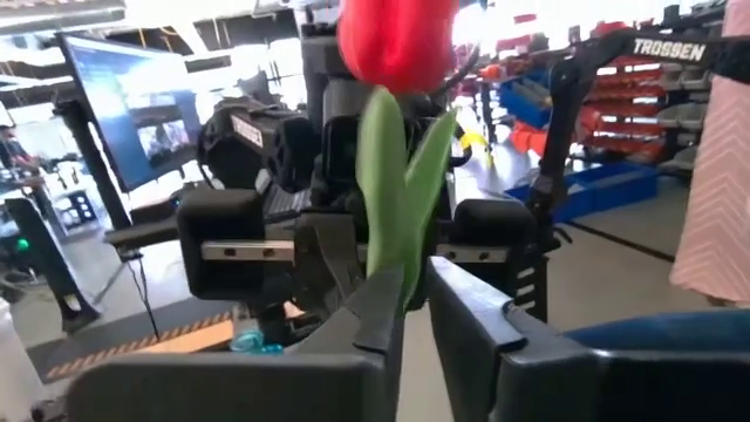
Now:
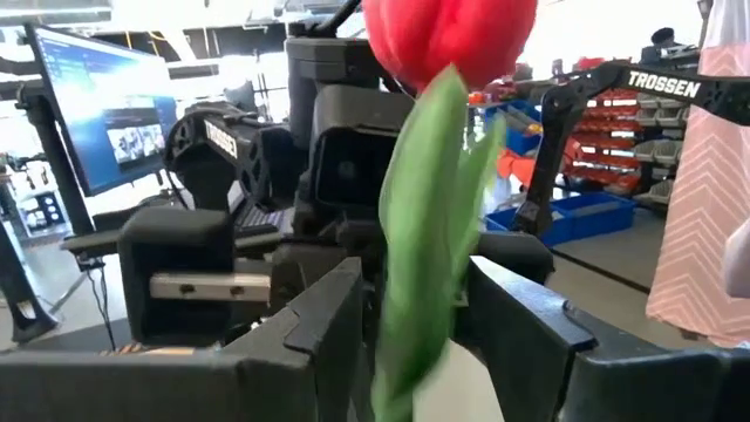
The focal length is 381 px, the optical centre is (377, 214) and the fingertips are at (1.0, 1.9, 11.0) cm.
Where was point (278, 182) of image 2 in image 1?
[300, 165]
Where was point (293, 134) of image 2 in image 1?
[311, 122]
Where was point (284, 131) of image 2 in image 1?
[303, 120]
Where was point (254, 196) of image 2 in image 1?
[280, 179]
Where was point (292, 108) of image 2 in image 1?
[309, 100]
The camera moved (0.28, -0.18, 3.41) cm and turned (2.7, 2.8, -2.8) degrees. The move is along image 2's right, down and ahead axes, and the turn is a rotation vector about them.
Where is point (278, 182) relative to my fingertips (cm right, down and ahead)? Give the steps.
Same point in image 1: (300, 165)
Lens distortion: small
With the camera's turn undone = (300, 165) rotated by (-2.7, -2.8, 2.8) degrees = (283, 179)
Shift in x = 283 - 278 = 5 px, too small to triangulate
Estimated depth ≈ 26.8 cm
Right of the camera = (x - centre x) * depth / focal length = (278 - 377) * 26.8 / 381 = -7.0 cm
Down from the camera = (y - centre y) * depth / focal length = (182 - 214) * 26.8 / 381 = -2.3 cm
From the fingertips = (right, down, depth) - fingertips = (-7.0, -2.3, 26.8) - (1.0, 1.9, 11.0) = (-8.0, -4.2, 15.8) cm
Between the fingers? no
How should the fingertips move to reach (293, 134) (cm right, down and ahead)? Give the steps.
Same point in image 1: (311, 122)
Lens distortion: small
With the camera's turn undone = (311, 122) rotated by (-2.7, -2.8, 2.8) degrees = (297, 136)
Shift in x = 297 - 293 = 4 px, too small to triangulate
Estimated depth ≈ 23.4 cm
Right of the camera = (x - centre x) * depth / focal length = (293 - 377) * 23.4 / 381 = -5.2 cm
Down from the camera = (y - centre y) * depth / focal length = (134 - 214) * 23.4 / 381 = -4.9 cm
From the fingertips = (right, down, depth) - fingertips = (-5.2, -4.9, 23.4) - (1.0, 1.9, 11.0) = (-6.2, -6.8, 12.4) cm
Between the fingers? no
